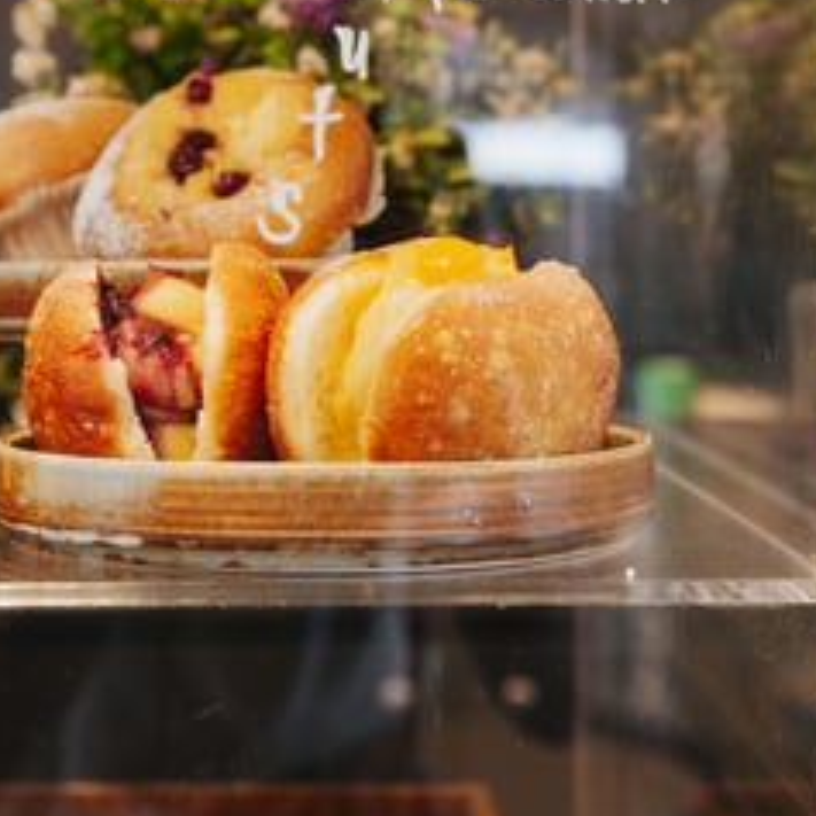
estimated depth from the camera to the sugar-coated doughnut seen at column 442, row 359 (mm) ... 840
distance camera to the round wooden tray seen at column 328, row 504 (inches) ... 33
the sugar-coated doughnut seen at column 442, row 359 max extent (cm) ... 9
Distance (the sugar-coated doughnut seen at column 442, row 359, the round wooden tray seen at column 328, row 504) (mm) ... 49
